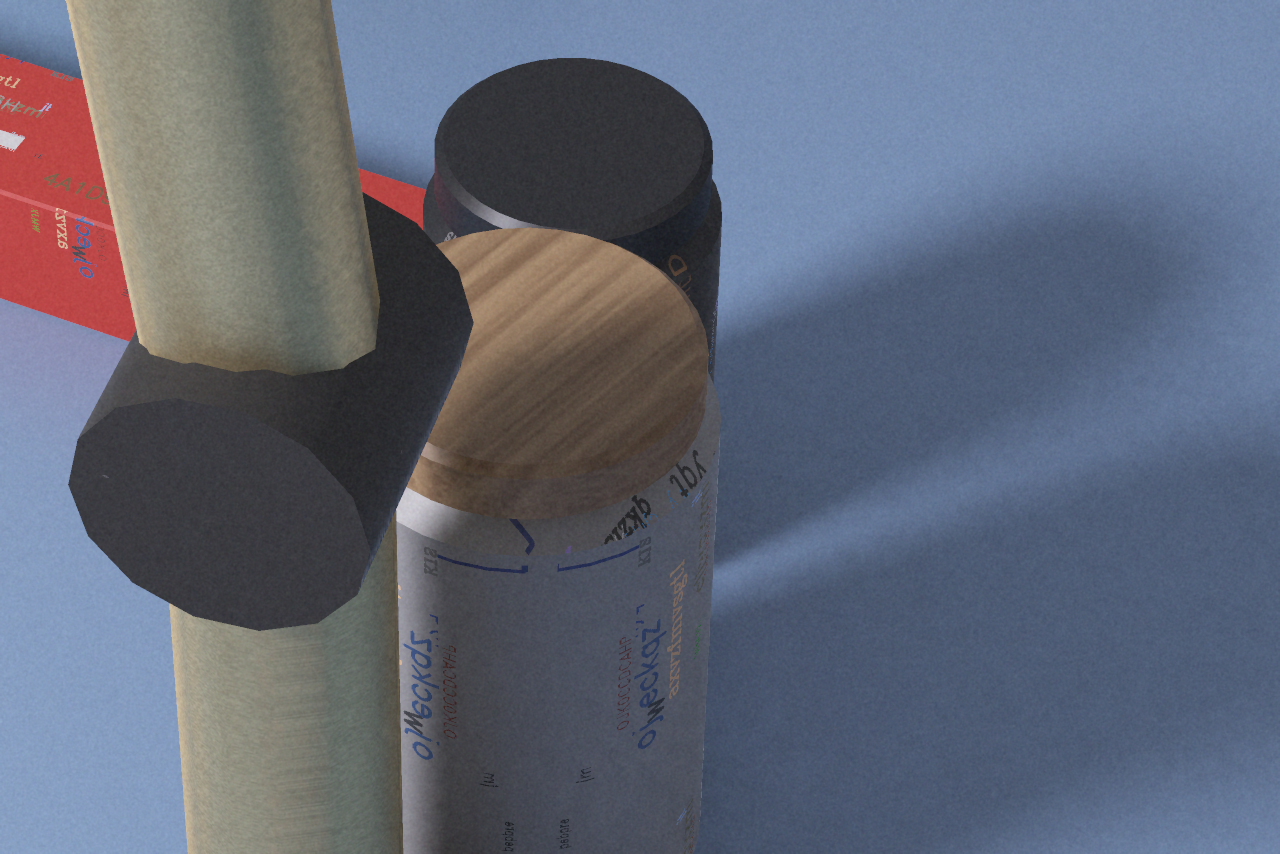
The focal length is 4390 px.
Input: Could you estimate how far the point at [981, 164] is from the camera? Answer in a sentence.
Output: In this image, the depth of the point at [981, 164] is roughly 113.1 cm.
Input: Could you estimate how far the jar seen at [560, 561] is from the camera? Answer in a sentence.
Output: In this image, the depth of the jar seen at [560, 561] is roughly 85.2 cm.
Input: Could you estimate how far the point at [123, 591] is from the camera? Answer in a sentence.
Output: In this image, the depth of the point at [123, 591] is roughly 101.7 cm.
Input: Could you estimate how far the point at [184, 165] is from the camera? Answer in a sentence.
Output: In this image, the depth of the point at [184, 165] is roughly 71.4 cm.
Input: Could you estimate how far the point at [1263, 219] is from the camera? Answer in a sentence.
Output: In this image, the depth of the point at [1263, 219] is roughly 111.9 cm.
